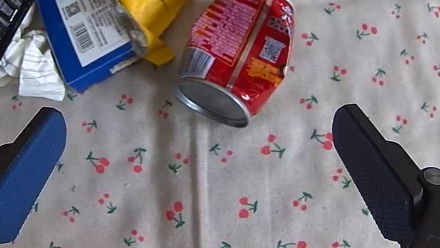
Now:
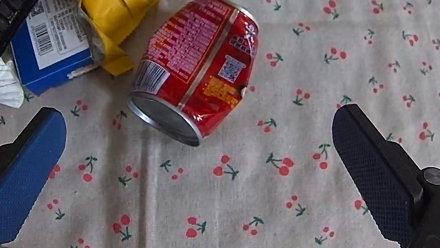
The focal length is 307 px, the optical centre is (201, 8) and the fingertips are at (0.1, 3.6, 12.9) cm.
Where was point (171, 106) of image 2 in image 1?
[220, 88]
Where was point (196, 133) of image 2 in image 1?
[244, 113]
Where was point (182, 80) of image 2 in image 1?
[226, 63]
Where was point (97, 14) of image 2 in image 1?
[135, 9]
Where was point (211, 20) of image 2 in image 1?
[248, 4]
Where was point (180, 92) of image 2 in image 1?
[226, 75]
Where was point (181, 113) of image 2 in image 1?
[230, 93]
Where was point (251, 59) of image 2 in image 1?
[289, 39]
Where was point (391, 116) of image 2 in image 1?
[424, 85]
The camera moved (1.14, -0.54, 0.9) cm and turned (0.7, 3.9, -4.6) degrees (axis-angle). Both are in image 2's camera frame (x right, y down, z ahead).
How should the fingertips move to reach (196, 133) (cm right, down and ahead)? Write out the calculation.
In image 1: (244, 113)
Lens distortion: too large to triangulate
Depth by eye ≈ 16.3 cm
Right of the camera ≈ -0.3 cm
Down from the camera ≈ 7.0 cm
Offset = (right, down, depth) − fingertips = (-0.3, 7.0, 16.3) − (0.1, 3.6, 12.9) = (-0.4, 3.4, 3.4) cm
Between the fingers? no
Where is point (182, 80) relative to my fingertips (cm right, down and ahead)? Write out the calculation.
In image 1: (226, 63)
Lens distortion: too large to triangulate
Depth by eye ≈ 17.0 cm
Right of the camera = (x − centre x) × depth / focal length = (182 − 201) × 17.0 / 307 = -1.1 cm
Down from the camera = (y − centre y) × depth / focal length = (80 − 8) × 17.0 / 307 = 4.0 cm
Offset = (right, down, depth) − fingertips = (-1.1, 4.0, 17.0) − (0.1, 3.6, 12.9) = (-1.2, 0.4, 4.1) cm
Between the fingers? no
